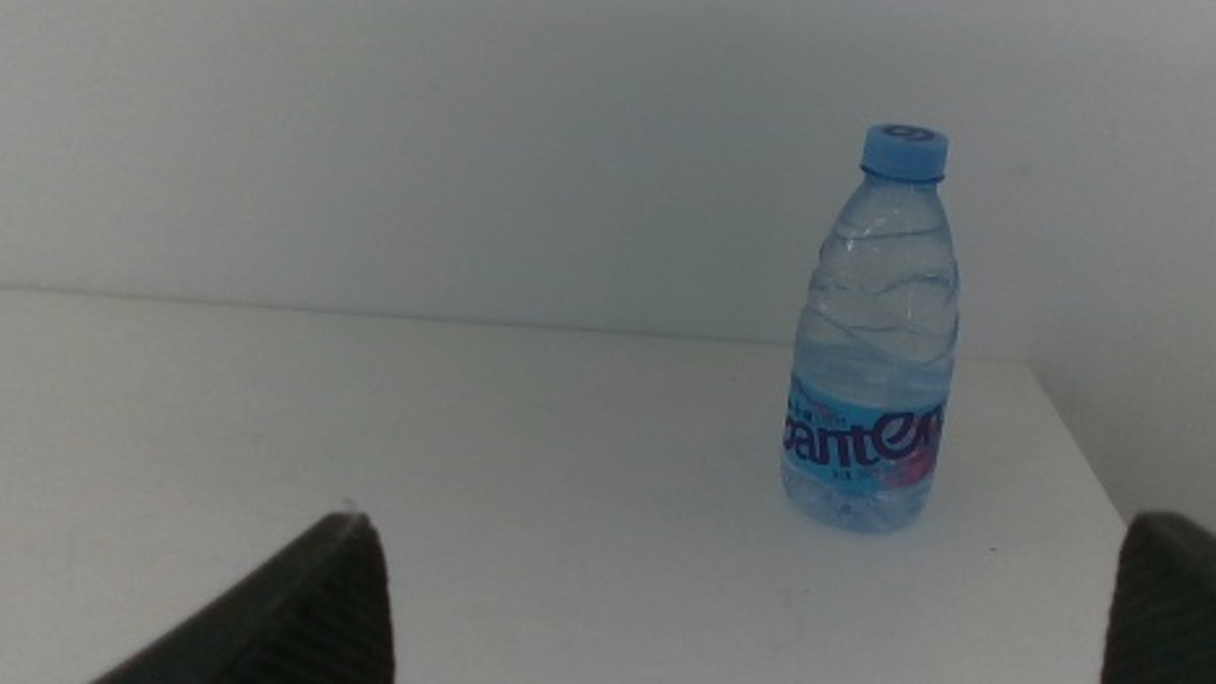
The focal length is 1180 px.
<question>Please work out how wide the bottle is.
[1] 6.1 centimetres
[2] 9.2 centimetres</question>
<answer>1</answer>
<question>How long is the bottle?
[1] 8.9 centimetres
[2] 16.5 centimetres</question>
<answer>2</answer>
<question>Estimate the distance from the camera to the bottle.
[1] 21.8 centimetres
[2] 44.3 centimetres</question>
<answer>2</answer>
